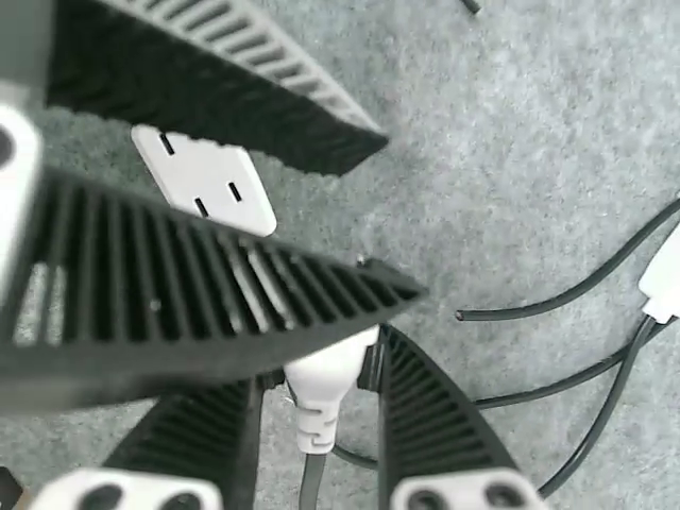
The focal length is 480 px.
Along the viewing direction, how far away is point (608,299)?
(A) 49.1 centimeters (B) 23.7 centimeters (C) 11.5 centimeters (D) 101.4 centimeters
B
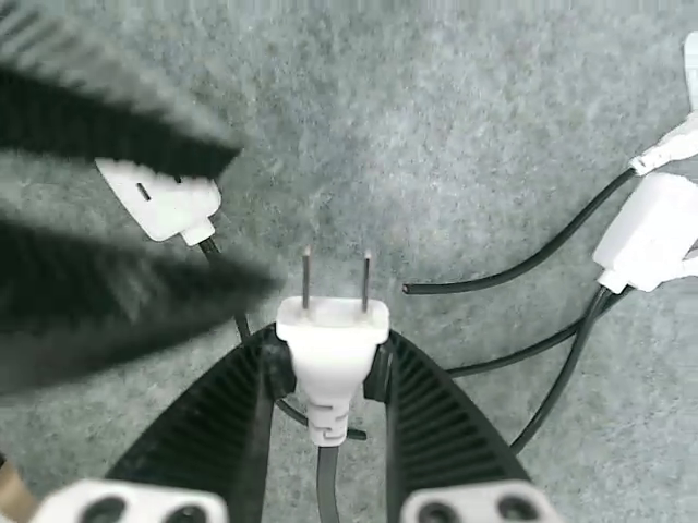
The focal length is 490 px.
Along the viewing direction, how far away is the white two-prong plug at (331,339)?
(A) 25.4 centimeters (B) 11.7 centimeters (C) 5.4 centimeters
B
